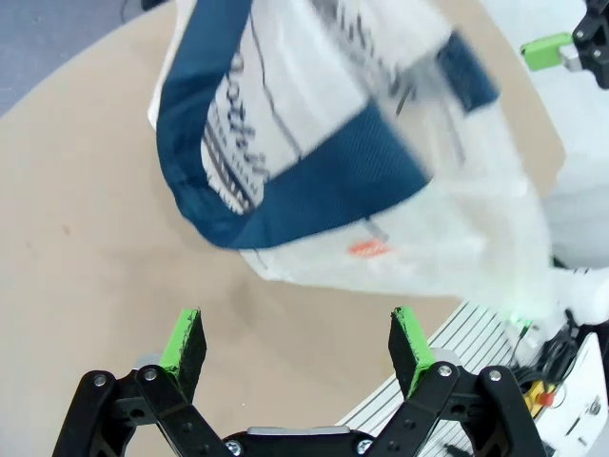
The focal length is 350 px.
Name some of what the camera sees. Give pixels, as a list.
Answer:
- shopping bag (456,219)

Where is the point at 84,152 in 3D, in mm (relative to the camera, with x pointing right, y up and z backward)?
(-259, 95, -340)

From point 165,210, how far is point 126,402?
1.014ft

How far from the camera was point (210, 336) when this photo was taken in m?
0.38

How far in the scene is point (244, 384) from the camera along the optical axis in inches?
15.27

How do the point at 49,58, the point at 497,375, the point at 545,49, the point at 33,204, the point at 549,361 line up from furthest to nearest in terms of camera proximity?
1. the point at 49,58
2. the point at 549,361
3. the point at 33,204
4. the point at 545,49
5. the point at 497,375

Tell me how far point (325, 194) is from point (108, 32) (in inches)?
60.96

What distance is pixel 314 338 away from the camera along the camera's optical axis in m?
0.41

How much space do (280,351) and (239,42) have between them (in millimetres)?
342

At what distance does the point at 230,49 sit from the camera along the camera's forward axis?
167 mm

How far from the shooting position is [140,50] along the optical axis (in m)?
0.36

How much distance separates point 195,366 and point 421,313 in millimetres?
401

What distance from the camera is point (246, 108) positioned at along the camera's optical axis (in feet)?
0.59

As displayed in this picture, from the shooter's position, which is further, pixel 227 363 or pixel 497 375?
pixel 227 363

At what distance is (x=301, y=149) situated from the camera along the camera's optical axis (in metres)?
0.15

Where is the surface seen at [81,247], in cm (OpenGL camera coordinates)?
(-25.6, -1.6, -33.8)

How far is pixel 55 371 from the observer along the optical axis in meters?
0.32

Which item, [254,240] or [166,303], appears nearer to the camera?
[254,240]
